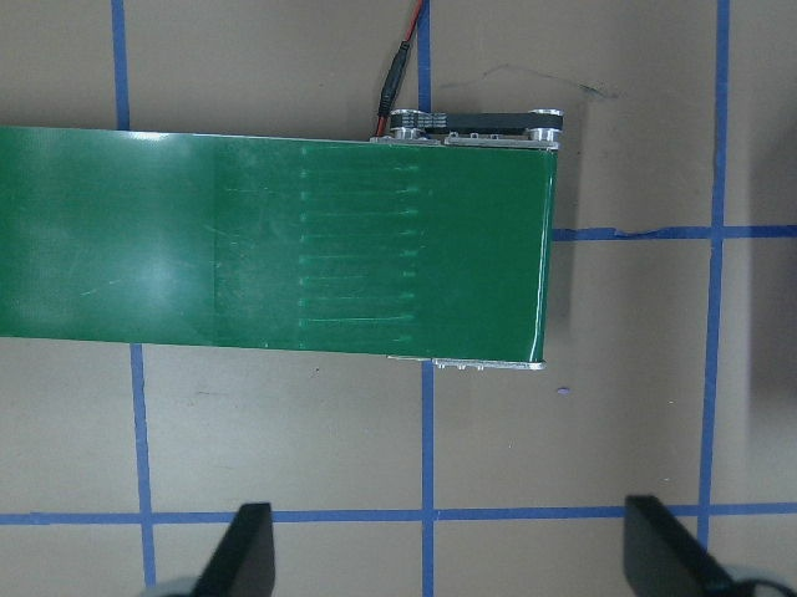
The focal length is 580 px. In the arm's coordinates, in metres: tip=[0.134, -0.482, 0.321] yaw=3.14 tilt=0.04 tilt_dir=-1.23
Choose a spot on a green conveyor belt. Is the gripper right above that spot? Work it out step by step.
Green conveyor belt: pixel (142, 236)
Going straight down, the gripper lands at: (424, 362)
Gap right in the picture ≈ -0.195 m
Gap up in the picture ≈ 0.091 m
Picture right, in the arm's axes = (cos(yaw), sin(yaw)) = (cos(3.14), sin(3.14)) = (-1.000, 0.002)
Picture up, in the arm's axes = (-sin(yaw), cos(yaw)) = (-0.002, -1.000)
Move = gap right · picture right + gap up · picture up = -0.195 · (-1.000, 0.002) + 0.091 · (-0.002, -1.000) = (0.195, -0.091) m
Goal = tip + move = (0.134, -0.482) + (0.195, -0.091) = (0.329, -0.573) m
Length of the move = √(0.195² + (-0.091)²) = 0.215 m
Lined up (within 0.02 m)? 0.215 ≥ 0.02, so no
